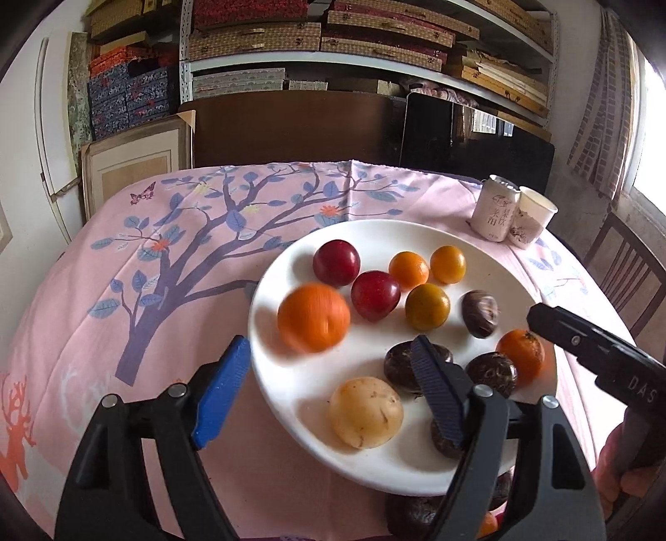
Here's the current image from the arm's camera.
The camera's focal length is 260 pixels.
The pale yellow fruit is at a depth of 4 in.
Going straight from the blurred orange at (314,318) to the white plate at (287,395) covers 2 in.
A grasp on the blurred orange requires a jaw opening of about 2 in.
